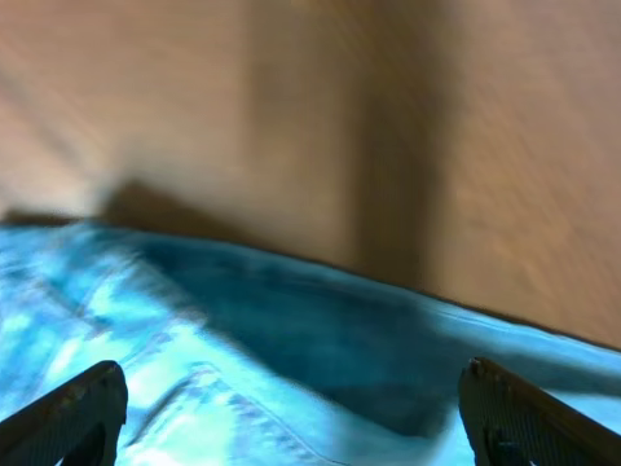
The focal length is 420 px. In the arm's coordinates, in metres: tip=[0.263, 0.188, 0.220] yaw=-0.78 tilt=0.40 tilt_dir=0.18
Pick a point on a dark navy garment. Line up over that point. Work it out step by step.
Dark navy garment: pixel (293, 361)
Where the gripper would land: (220, 237)
Offset right in the image ≈ 0.057 m
Offset up in the image ≈ -0.104 m
Image right, in the arm's axes = (cos(yaw), sin(yaw)) = (cos(-0.78), sin(-0.78)) = (0.711, -0.703)
Image up, in the arm's axes = (-sin(yaw), cos(yaw)) = (0.703, 0.711)
Move = offset right × image right + offset up × image up = 0.057 × (0.711, -0.703) + (-0.104) × (0.703, 0.711) = (-0.033, -0.114) m
Goal = tip + move = (0.263, 0.188) + (-0.033, -0.114) = (0.230, 0.074) m
Distance to move = √((-0.033)² + (-0.114)²) = 0.119 m
Lined up already (within 0.02 m)? 0.119 ≥ 0.02, so no
